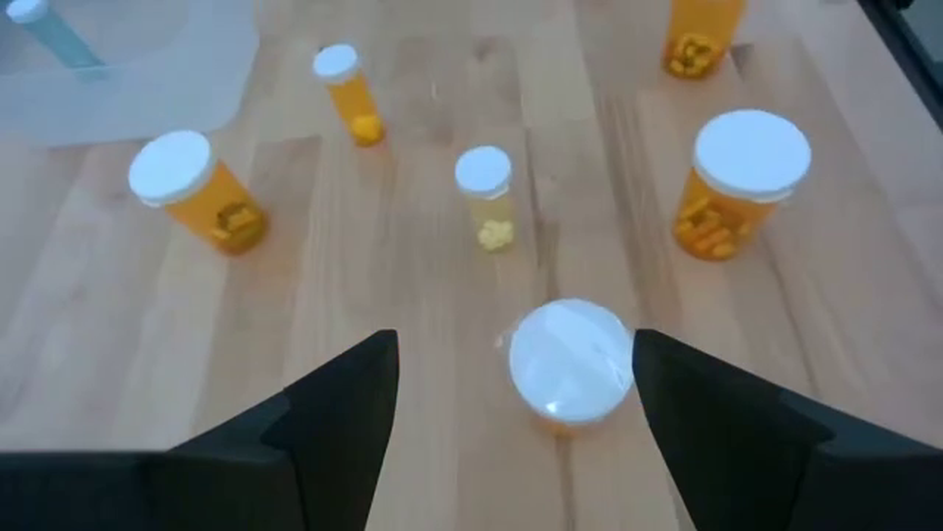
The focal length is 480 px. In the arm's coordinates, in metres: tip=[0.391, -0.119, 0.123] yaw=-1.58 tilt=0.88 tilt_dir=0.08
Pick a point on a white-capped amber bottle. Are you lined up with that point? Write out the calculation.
White-capped amber bottle: pixel (482, 167)
Where the gripper would land if it went straight down: (528, 451)
Offset right in the image ≈ -0.013 m
Offset up in the image ≈ 0.114 m
Image right, in the arm's axes = (cos(yaw), sin(yaw)) = (cos(-1.58), sin(-1.58)) = (-0.009, -1.000)
Image up, in the arm's axes = (-sin(yaw), cos(yaw)) = (1.000, -0.009)
Move = offset right × image right + offset up × image up = -0.013 × (-0.009, -1.000) + 0.114 × (1.000, -0.009) = (0.114, 0.012) m
New position = tip + move = (0.391, -0.119) + (0.114, 0.012) = (0.505, -0.107) m
Length of the move = √(0.114² + 0.012²) = 0.115 m
Lined up (within 0.02 m)? 0.115 ≥ 0.02, so no
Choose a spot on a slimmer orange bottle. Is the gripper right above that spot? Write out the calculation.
Slimmer orange bottle: pixel (335, 67)
Where the gripper would land if it went straight down: (528, 451)
Offset right in the image ≈ -0.097 m
Offset up in the image ≈ 0.197 m
Image right, in the arm's axes = (cos(yaw), sin(yaw)) = (cos(-1.58), sin(-1.58)) = (-0.009, -1.000)
Image up, in the arm's axes = (-sin(yaw), cos(yaw)) = (1.000, -0.009)
Move = offset right × image right + offset up × image up = -0.097 × (-0.009, -1.000) + 0.197 × (1.000, -0.009) = (0.198, 0.095) m
New position = tip + move = (0.391, -0.119) + (0.198, 0.095) = (0.589, -0.024) m
Length of the move = √(0.198² + 0.095²) = 0.220 m
Lined up (within 0.02 m)? 0.220 ≥ 0.02, so no
